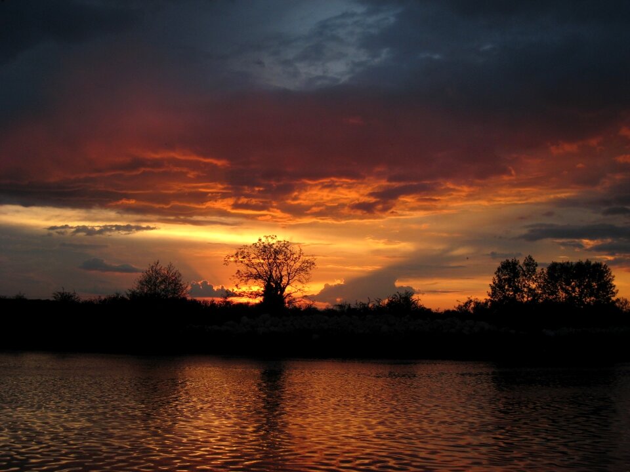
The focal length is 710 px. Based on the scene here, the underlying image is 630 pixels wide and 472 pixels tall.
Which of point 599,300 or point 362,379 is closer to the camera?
point 362,379

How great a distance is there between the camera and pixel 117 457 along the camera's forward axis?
6633 mm

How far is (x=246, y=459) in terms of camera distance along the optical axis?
21.8 ft

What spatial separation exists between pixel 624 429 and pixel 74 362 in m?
14.8

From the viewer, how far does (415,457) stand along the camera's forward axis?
691 cm

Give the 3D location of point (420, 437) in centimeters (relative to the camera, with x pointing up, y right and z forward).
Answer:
(-228, 120, 802)

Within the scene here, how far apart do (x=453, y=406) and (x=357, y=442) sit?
3768 millimetres

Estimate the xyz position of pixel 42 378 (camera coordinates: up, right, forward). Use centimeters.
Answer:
(-289, -550, 1433)

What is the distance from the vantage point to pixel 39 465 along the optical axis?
626 centimetres

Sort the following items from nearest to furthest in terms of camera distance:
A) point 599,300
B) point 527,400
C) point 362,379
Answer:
point 527,400 → point 362,379 → point 599,300

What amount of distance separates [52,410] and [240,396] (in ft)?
10.3

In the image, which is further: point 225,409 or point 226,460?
point 225,409

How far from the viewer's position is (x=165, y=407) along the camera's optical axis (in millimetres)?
10188

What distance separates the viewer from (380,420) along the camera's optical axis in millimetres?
9328

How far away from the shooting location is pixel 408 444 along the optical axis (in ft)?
24.9

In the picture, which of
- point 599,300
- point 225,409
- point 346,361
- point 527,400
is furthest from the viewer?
point 599,300

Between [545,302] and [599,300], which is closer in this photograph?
[545,302]

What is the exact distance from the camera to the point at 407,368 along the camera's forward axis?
63.7 feet

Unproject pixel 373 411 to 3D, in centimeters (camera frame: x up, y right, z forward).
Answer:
(-253, 84, 1023)

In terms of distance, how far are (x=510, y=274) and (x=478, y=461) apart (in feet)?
234

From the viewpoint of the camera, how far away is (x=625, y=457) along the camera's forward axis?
23.2ft

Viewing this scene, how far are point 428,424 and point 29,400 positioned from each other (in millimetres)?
5998

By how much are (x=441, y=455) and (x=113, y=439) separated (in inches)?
135
